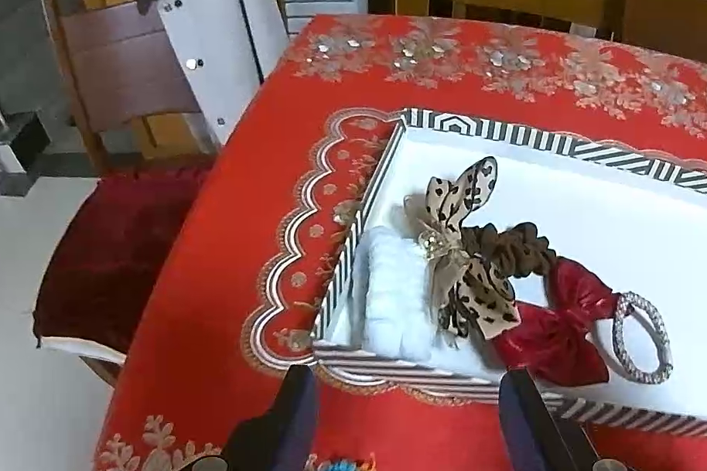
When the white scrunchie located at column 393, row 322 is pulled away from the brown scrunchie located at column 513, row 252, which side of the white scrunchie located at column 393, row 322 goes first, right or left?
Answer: left
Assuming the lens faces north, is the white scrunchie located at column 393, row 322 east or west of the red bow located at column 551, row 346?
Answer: west
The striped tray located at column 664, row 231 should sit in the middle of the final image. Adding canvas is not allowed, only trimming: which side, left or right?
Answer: left
